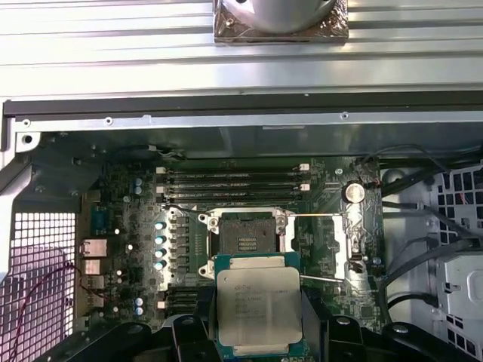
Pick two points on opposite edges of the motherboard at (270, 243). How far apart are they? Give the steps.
Real size ~ 30.1 cm
Edge pixels: (83, 243), (383, 244)
Size in pixels = sqrt((383 - 83)**2 + (244 - 243)**2) = 300 px
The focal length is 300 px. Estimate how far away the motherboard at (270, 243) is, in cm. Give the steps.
Depth = focal length * real size / size in pixels = 300 * 30.1 / 300 = 30.1 cm
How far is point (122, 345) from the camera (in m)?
0.098
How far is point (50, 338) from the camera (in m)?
0.244
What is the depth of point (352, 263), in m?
0.309
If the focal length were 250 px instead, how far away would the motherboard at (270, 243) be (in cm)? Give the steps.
Depth = focal length * real size / size in pixels = 250 * 30.1 / 300 = 25.1 cm
